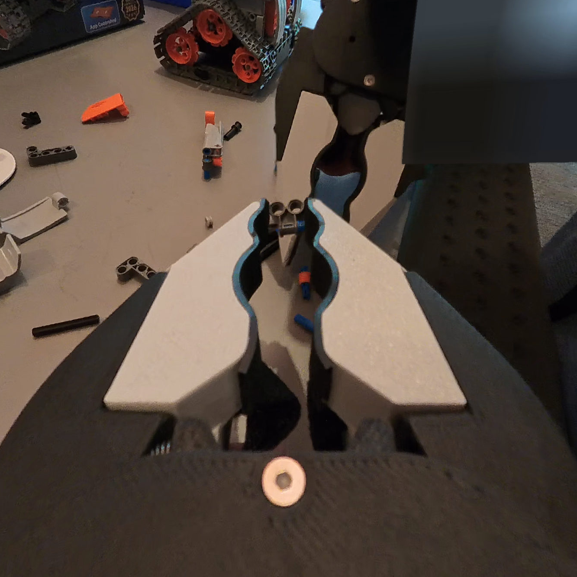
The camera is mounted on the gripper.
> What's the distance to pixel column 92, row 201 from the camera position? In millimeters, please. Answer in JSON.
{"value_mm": 244}
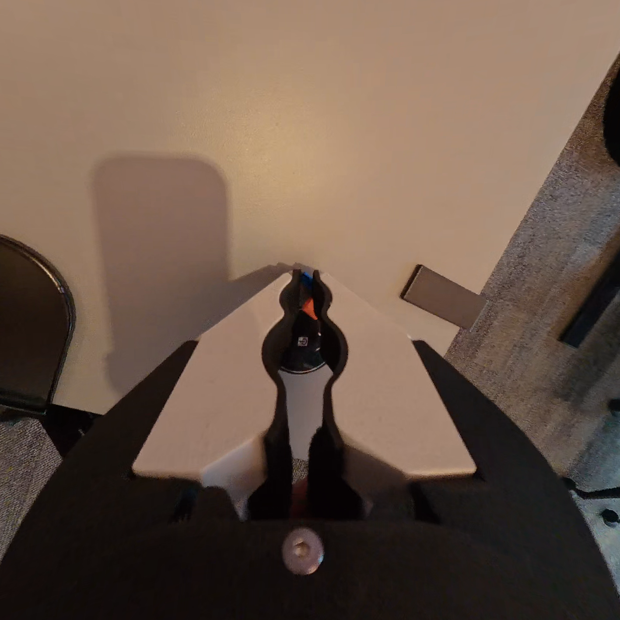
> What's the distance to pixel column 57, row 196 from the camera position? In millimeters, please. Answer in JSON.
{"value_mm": 127}
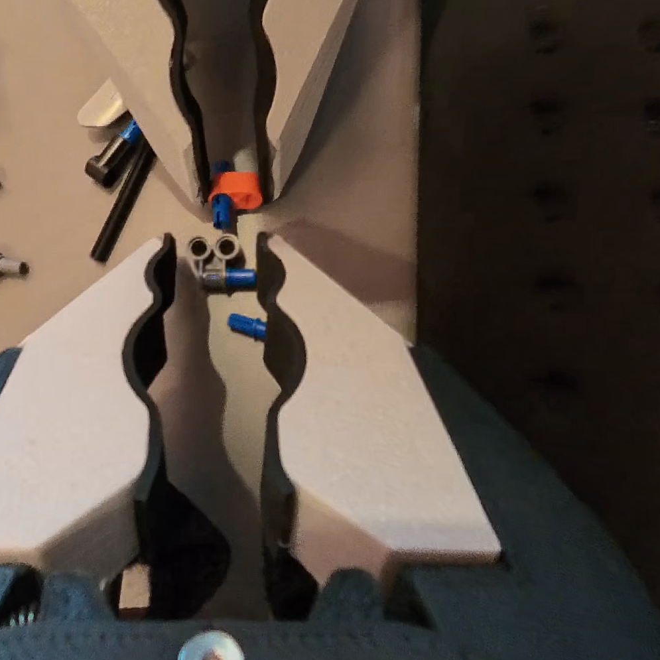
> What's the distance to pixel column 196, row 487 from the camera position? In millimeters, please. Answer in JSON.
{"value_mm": 142}
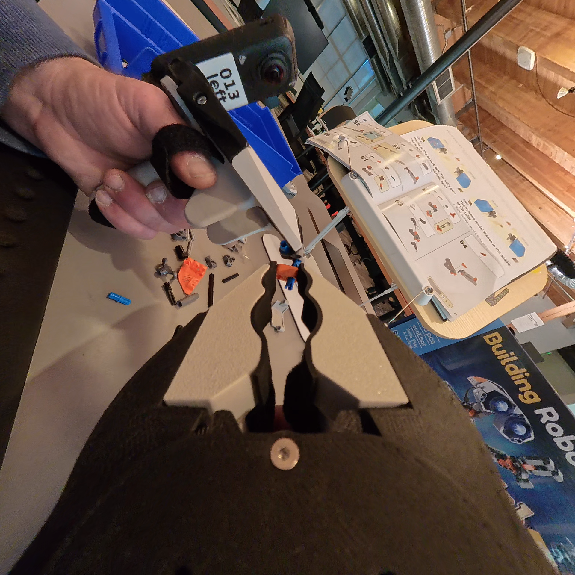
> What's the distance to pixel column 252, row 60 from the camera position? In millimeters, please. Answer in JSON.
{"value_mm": 181}
